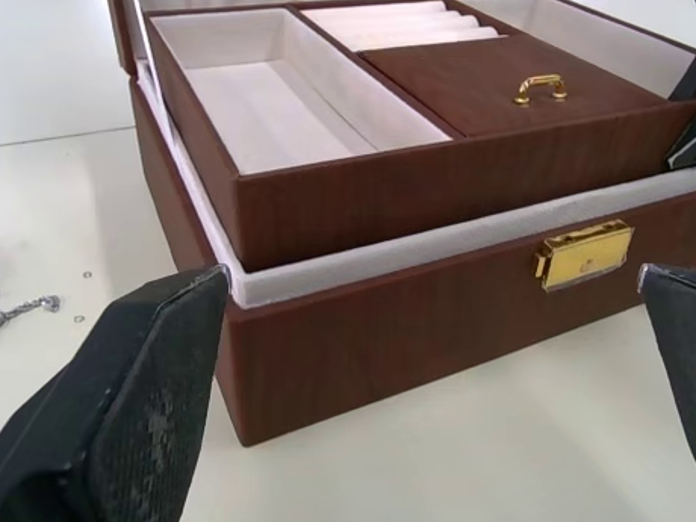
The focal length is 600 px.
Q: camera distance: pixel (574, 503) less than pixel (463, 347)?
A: yes
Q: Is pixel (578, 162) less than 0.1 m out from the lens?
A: no
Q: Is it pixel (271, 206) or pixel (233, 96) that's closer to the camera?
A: pixel (271, 206)
